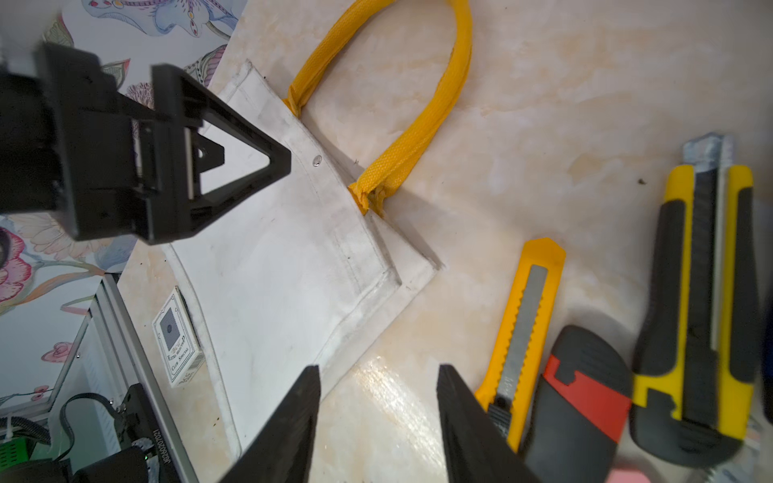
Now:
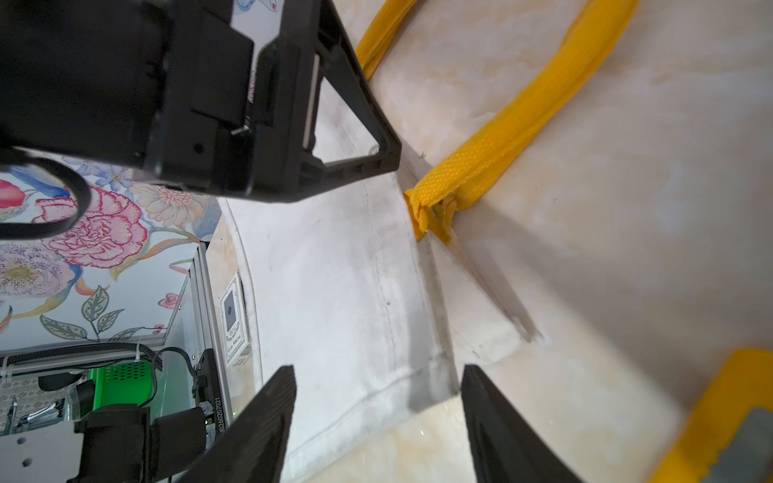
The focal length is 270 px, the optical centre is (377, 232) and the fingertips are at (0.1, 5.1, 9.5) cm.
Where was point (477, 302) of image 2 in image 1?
[406, 251]
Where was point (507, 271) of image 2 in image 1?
[421, 231]
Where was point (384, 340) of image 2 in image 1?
[349, 281]
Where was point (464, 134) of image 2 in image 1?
[384, 145]
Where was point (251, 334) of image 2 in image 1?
[202, 342]
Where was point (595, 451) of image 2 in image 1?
[477, 320]
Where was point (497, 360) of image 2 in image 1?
[422, 288]
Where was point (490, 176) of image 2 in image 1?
[404, 171]
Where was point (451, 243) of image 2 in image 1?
[385, 218]
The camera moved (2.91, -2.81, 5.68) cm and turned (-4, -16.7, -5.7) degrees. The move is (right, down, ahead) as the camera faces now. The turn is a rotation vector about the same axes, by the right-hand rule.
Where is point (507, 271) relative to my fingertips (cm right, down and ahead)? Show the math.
In image 1: (421, 231)
Lens distortion: small
Corrected for the turn = (421, 231) rotated by (4, 16.7, 5.7) degrees = (509, 220)
Shift in y = 220 - 271 = -51 px
Pixels from centre = 220 - 232 = -12 px
Depth = (focal length * move down - pixels from centre * move ahead) / shift = (270 * (-2.81) - (-12) * 5.68) / (-51) = (-758.7 - (-68.16)) / (-51) = -690.54 / (-51) = 13.5 cm
Right of the camera = (x - centre x) * depth / focal length = (507 - 377) * 13.5 / 270 = 6.5 cm
Down from the camera = (y - centre y) * depth / focal length = (271 - 232) * 13.5 / 270 = 1.9 cm
Offset = (right, down, depth) - fingertips = (6.5, 1.9, 13.5) - (0.1, 5.1, 9.5) = (6.4, -3.2, 4.0) cm
Would the fingertips close on that exact spot? no
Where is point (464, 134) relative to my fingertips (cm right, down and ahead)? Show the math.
In image 1: (384, 145)
Lens distortion: small, but non-square pixels can throw off triangulation
Depth by eye: about 17.0 cm
Right of the camera: about 5.5 cm
Down from the camera: about -5.7 cm
Offset = (right, down, depth) - fingertips = (5.5, -5.7, 17.0) - (0.1, 5.1, 9.5) = (5.4, -10.8, 7.5) cm
Would the fingertips close on that exact spot? no
